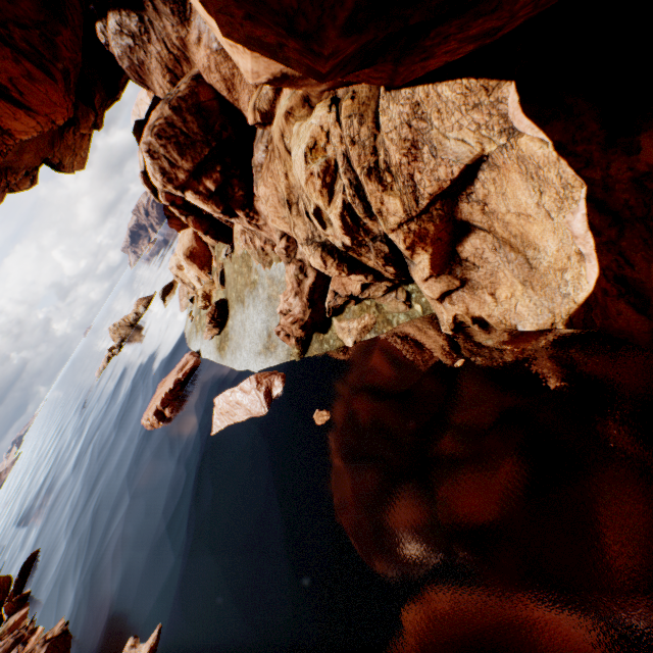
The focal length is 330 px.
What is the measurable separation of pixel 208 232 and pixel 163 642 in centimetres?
1257

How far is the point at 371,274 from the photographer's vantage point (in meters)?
6.49

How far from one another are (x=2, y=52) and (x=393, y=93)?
56.4 feet

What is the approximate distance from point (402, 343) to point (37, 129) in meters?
19.0

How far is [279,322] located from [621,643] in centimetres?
848

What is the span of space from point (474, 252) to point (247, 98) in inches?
219

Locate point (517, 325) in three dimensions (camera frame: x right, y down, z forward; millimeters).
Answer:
(3111, -8, 5309)

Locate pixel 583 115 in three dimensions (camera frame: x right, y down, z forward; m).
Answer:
(2.61, -2.14, 3.32)

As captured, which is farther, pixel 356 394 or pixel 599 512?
pixel 356 394

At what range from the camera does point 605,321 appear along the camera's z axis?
433cm

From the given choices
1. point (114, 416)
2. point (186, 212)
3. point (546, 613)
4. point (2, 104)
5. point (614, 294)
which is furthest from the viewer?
point (114, 416)

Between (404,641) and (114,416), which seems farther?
(114,416)

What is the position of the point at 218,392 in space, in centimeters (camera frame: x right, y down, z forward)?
(-435, 266, 1318)

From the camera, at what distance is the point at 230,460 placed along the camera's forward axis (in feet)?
33.1

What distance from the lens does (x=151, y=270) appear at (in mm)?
75188

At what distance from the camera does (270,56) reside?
232cm

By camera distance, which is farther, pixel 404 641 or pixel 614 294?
pixel 404 641

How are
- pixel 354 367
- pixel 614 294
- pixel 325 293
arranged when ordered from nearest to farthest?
pixel 614 294, pixel 354 367, pixel 325 293

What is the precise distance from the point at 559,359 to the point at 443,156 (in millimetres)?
3297

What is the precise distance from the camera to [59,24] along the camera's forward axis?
12.8m

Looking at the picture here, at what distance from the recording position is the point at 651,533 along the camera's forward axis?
10.9 feet

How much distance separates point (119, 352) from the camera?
44.7 m

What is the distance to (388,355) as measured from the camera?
23.7 feet
